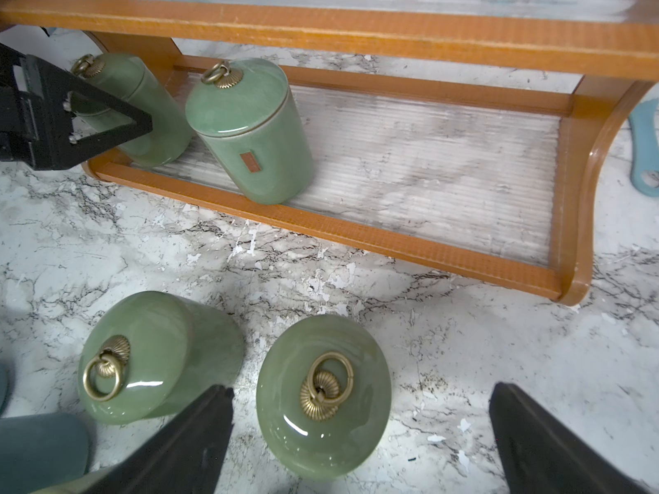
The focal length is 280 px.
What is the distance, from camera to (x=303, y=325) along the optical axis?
0.162 metres

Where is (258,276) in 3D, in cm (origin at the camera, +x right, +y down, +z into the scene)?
(-6.6, 2.6, 27.2)

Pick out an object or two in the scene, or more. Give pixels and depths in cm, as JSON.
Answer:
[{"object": "green canister", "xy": [325, 398], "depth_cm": 13.3}]

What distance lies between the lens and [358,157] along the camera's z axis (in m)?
0.293

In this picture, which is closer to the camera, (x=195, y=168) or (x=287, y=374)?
(x=287, y=374)

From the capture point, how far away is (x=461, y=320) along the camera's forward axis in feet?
0.710

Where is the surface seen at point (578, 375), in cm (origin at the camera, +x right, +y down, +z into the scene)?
(18.1, 8.7, 18.5)

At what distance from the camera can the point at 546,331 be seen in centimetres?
19.9

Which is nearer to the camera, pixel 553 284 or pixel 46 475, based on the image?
pixel 553 284

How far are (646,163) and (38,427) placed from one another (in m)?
0.539

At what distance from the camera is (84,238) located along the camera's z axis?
1.106 ft

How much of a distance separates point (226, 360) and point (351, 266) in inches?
4.85

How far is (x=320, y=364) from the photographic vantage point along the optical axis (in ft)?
0.466

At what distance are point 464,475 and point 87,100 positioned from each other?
1.302ft

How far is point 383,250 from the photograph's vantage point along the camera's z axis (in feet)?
0.745

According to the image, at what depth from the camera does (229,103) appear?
20.0 centimetres

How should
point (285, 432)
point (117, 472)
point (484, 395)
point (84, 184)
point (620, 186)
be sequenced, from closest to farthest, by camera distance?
point (117, 472), point (285, 432), point (484, 395), point (620, 186), point (84, 184)

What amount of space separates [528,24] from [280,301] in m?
0.236
